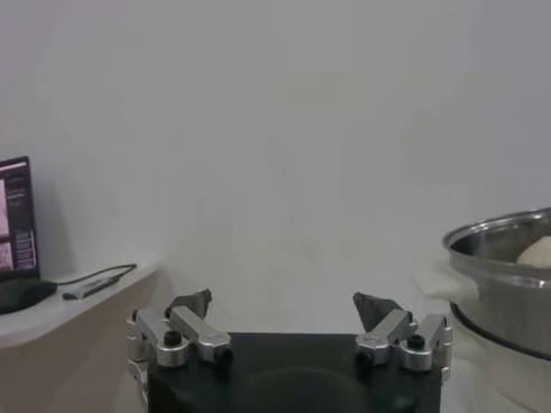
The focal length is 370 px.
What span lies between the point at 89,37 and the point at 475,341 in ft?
2.742

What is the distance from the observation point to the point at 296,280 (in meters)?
0.706

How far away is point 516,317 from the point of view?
0.298m

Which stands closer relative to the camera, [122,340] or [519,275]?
[519,275]

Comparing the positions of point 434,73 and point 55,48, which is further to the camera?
point 55,48

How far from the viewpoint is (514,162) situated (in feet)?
2.051

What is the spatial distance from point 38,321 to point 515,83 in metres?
0.790

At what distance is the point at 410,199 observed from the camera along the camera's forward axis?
2.163 feet

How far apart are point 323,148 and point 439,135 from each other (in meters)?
0.200

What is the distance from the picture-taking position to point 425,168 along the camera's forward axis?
0.651m

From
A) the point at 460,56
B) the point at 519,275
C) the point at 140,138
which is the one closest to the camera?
the point at 519,275

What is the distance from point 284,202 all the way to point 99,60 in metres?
0.475

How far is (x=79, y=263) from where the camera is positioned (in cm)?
77.4

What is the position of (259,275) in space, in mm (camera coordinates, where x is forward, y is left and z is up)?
(716, 31, -134)

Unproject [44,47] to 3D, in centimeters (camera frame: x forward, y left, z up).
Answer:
(76.0, 48.4, 33.2)

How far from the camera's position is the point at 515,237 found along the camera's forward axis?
45.2cm

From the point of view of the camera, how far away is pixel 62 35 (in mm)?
751

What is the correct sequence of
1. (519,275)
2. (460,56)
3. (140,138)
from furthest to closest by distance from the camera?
(140,138) → (460,56) → (519,275)

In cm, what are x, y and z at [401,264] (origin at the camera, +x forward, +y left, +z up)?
(67.2, -22.8, -10.5)

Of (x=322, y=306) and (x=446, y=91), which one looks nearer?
(x=446, y=91)

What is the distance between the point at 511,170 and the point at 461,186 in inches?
3.24

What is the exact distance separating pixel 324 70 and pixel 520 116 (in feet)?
1.106

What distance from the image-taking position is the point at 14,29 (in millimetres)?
771
